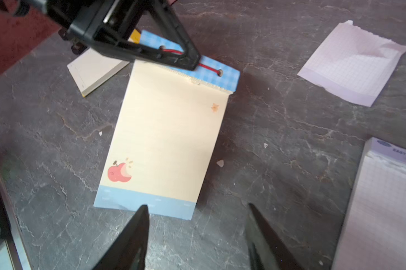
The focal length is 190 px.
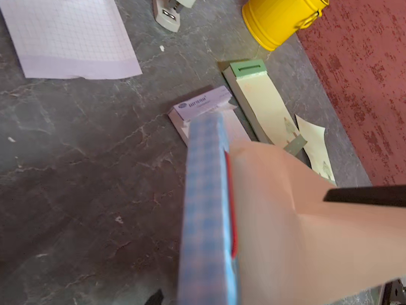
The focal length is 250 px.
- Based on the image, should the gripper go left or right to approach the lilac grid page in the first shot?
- right
